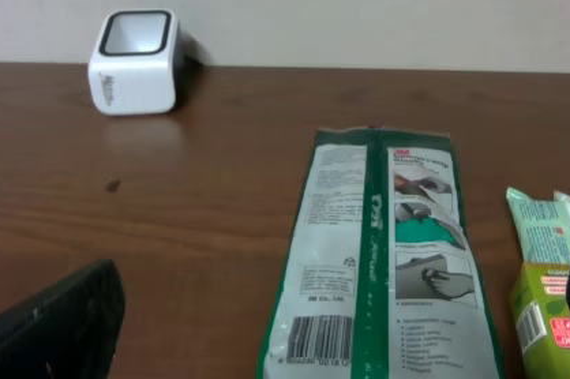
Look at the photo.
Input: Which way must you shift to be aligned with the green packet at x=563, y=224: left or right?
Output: My answer: right.
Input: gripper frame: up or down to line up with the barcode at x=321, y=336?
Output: Shift down.
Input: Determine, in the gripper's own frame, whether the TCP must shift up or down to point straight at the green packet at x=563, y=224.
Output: You'd move down.
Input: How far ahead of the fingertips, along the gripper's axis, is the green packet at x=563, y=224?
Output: Estimated 19.2 cm.
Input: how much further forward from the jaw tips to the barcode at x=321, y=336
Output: Roughly 10.9 cm.
